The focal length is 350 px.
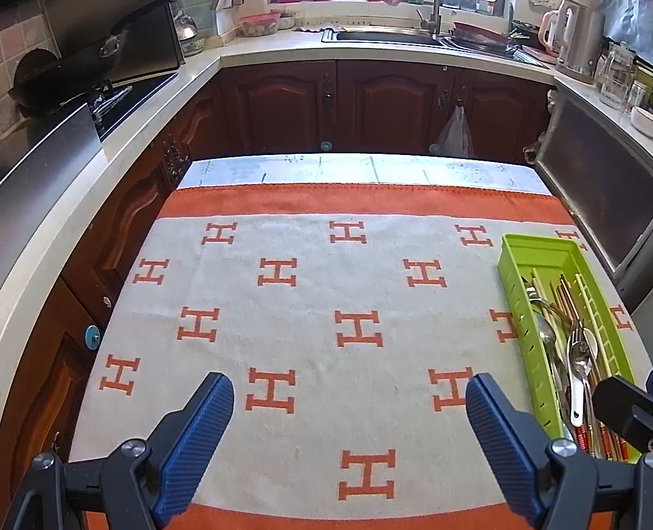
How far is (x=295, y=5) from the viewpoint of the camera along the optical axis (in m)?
1.180

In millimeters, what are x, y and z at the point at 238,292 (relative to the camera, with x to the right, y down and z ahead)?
(-102, 31, 396)

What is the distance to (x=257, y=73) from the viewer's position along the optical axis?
929 millimetres

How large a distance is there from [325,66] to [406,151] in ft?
1.313

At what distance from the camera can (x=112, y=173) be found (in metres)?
0.455

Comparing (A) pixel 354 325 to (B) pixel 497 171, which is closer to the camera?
(A) pixel 354 325

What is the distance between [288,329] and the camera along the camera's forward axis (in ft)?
1.179

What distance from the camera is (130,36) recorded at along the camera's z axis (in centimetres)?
70.4

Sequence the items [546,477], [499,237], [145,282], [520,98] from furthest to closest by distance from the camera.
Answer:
[520,98] → [499,237] → [145,282] → [546,477]

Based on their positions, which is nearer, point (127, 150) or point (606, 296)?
point (606, 296)

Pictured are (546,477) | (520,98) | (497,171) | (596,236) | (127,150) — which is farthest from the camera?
(520,98)

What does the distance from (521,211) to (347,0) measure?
4.197 feet

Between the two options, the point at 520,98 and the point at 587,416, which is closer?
the point at 587,416

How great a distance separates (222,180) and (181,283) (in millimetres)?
229

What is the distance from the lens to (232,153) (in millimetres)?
1119

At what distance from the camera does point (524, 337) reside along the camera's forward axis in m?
0.319

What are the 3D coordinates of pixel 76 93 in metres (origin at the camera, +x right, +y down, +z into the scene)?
(-0.559, -0.381, 0.559)

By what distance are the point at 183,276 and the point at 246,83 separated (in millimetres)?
783

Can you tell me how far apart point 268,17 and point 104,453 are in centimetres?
135.8

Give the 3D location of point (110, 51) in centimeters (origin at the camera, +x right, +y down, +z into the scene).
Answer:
(-46.5, -45.4, 53.5)

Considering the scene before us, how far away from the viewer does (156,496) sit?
0.207ft

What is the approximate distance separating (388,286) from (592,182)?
81.7 cm

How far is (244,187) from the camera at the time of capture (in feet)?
1.767
